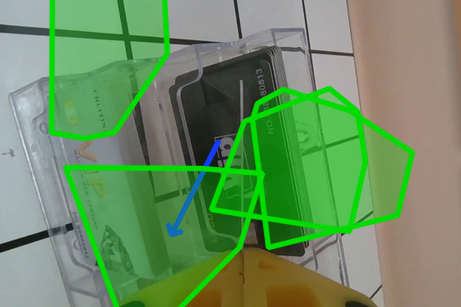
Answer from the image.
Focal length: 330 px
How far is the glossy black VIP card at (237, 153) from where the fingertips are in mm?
~58 mm
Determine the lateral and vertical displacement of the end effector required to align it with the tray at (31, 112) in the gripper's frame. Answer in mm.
101 mm to the left, then 19 mm up
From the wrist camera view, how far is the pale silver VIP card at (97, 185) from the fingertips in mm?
~78 mm
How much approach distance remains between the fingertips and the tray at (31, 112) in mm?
~78 mm
